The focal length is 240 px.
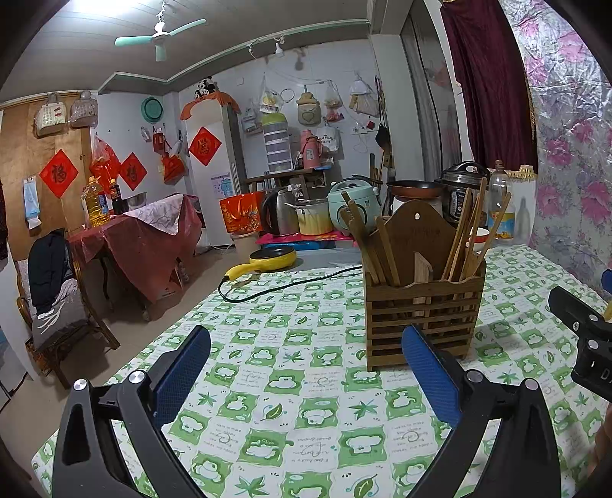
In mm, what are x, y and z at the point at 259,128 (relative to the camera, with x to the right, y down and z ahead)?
(-522, -1458, 2246)

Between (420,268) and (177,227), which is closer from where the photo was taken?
(420,268)

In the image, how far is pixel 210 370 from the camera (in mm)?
292

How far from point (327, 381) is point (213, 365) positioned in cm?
16.8

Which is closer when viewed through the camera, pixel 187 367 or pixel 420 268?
pixel 187 367

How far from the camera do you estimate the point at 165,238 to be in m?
1.48

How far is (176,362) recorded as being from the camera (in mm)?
71

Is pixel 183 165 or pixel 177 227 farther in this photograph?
pixel 183 165

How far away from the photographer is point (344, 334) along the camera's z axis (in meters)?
0.35

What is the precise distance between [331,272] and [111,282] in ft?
6.72

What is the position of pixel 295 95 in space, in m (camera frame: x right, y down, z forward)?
(-0.121, -1.762, 2.047)

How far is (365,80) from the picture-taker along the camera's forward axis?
182.8 cm

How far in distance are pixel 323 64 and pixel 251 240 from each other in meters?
2.01

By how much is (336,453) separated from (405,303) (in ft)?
0.56

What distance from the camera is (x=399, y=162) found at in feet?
6.59

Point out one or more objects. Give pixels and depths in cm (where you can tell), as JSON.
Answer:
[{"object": "worktop", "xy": [291, 387], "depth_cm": 25.7}, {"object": "slatted wooden holder", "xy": [423, 314], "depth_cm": 23.9}, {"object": "yellow pan", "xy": [274, 259], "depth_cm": 69.4}, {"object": "black cord", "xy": [282, 287]}]

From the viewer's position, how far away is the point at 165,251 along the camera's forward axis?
150.0cm

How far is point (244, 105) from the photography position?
2.17 m
